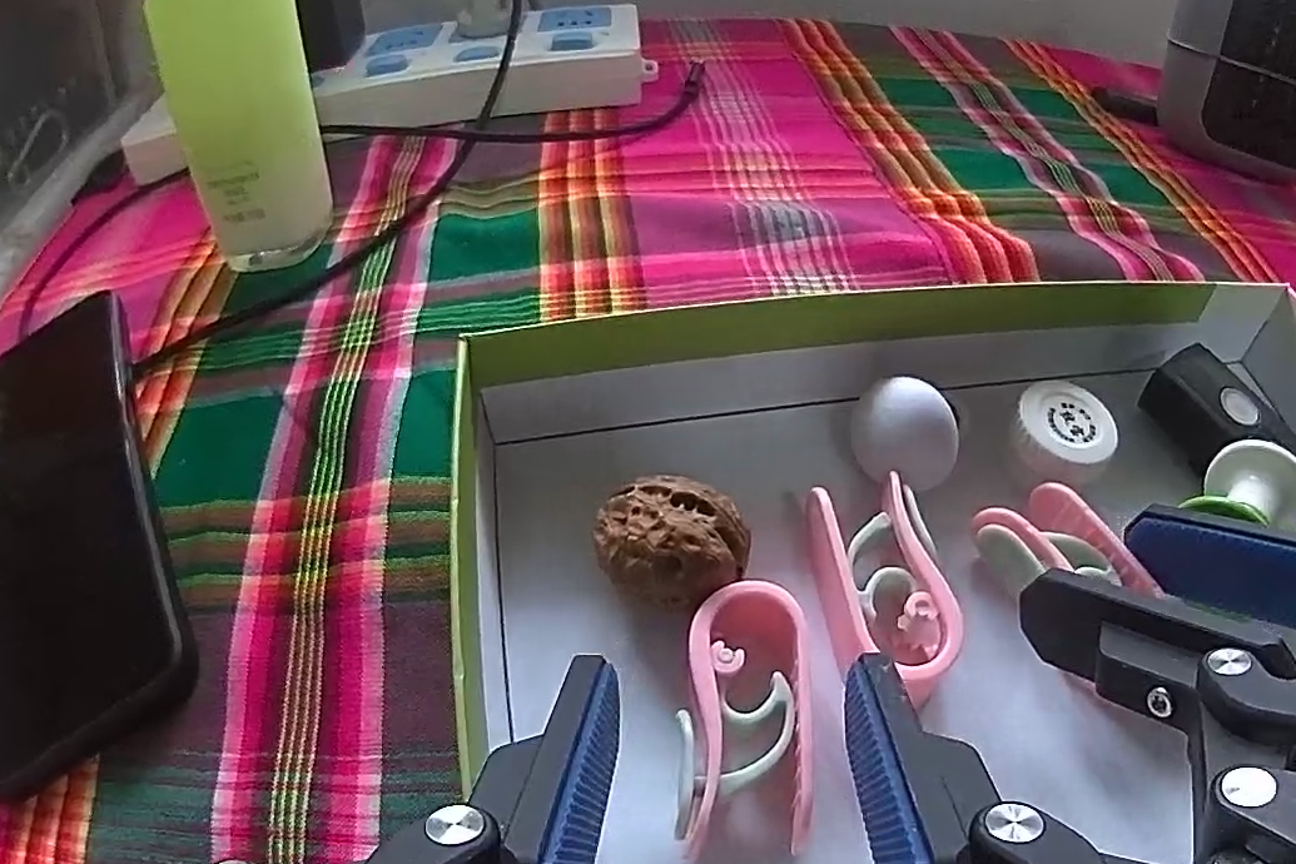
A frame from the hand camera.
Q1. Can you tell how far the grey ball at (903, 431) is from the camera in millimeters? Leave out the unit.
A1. 161

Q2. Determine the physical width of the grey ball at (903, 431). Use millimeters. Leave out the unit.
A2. 25

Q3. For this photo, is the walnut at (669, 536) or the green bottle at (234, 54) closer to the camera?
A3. walnut

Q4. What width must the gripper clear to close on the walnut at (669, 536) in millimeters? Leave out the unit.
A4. 28

